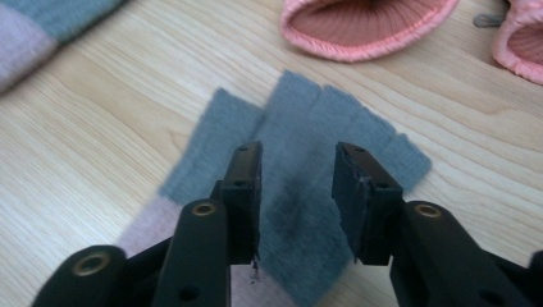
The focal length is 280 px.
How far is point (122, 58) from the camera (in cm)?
17.9
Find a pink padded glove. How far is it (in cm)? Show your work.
Pixel: (346, 30)
Edges: (281, 30), (429, 30)
Apparent size = 429 − 281 = 148 px
Physical size ≈ 8.4 cm
Depth = focal length × physical size / apparent size = 280 × 8.4 / 148 = 15.9 cm
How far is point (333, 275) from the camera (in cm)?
12.8
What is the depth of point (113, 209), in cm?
14.2
